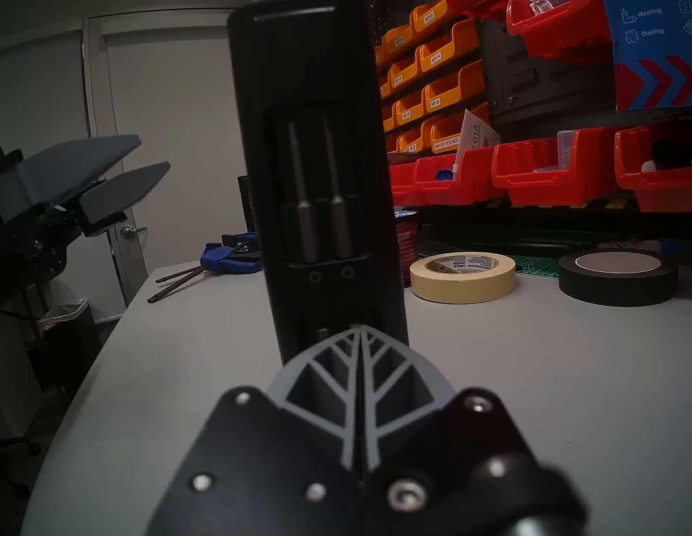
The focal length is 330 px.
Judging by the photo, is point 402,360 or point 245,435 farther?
point 402,360

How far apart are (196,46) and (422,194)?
7.790 ft

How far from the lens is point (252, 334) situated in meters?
0.332

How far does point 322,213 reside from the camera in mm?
112

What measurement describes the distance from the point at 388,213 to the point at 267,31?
7.5cm

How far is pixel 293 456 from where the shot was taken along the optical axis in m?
0.062

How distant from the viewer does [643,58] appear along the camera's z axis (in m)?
0.174

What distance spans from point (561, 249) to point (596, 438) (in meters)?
0.329

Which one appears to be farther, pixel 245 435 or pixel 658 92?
pixel 658 92

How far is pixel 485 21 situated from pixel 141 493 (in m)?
0.731

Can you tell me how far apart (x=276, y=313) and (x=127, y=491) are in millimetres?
129

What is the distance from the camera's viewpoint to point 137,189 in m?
0.251

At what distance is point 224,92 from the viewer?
2.167 m

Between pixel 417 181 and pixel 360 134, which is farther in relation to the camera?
pixel 417 181

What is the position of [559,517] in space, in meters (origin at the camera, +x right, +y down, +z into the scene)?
(0.032, 0.039, 0.043)

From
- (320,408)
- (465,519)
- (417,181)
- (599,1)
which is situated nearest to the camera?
(465,519)

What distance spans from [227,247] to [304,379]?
2.093 ft

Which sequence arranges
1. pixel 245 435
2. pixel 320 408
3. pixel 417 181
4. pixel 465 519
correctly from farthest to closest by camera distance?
pixel 417 181 → pixel 320 408 → pixel 245 435 → pixel 465 519

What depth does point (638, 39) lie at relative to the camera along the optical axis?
172 mm

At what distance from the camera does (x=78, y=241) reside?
1951 millimetres

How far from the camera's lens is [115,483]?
0.151 metres

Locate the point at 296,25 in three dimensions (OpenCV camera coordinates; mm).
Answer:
(-17, -80, 99)

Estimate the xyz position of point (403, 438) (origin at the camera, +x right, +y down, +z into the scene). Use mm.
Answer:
(12, 38, 72)
